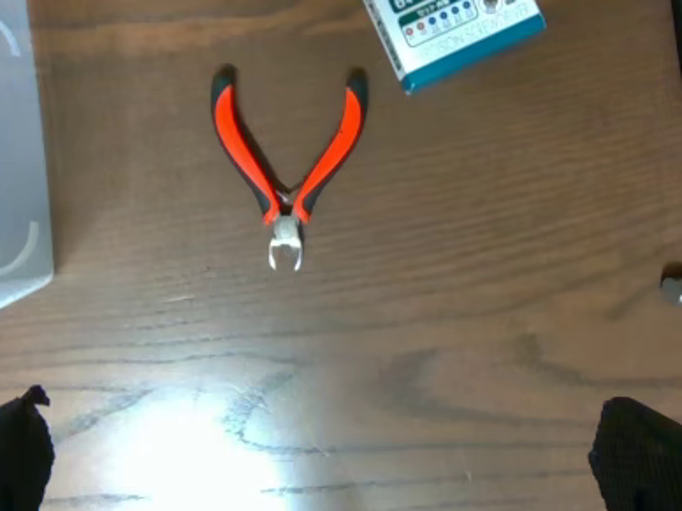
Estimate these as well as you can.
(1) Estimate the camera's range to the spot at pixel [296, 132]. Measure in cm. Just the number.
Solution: 30.8
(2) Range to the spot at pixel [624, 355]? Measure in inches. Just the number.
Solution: 13.0
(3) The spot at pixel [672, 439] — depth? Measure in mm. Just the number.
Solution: 80
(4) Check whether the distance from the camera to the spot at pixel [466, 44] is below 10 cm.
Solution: No
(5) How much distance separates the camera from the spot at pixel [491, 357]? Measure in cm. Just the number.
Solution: 32.5
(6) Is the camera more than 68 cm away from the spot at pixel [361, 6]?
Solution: No
